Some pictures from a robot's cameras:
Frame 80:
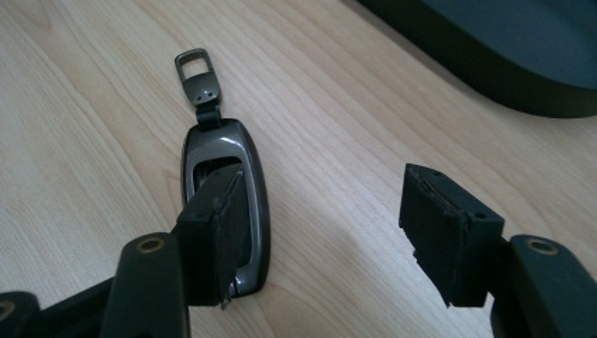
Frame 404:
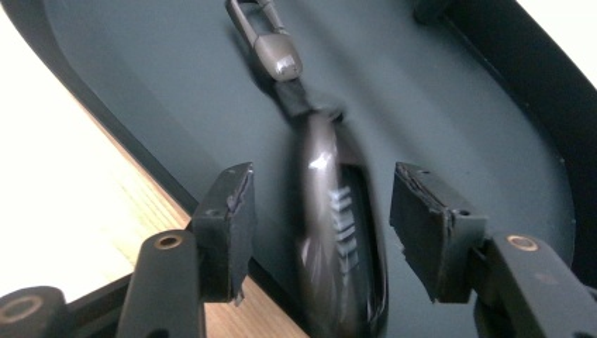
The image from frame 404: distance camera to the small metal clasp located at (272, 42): 136 mm
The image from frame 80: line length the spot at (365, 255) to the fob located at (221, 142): 92 mm
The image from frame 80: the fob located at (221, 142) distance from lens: 154 mm
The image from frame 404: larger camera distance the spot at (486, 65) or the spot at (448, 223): the spot at (486, 65)
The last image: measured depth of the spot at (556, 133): 151 mm
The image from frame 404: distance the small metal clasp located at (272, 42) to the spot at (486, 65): 109 mm
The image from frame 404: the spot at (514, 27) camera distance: 136 mm
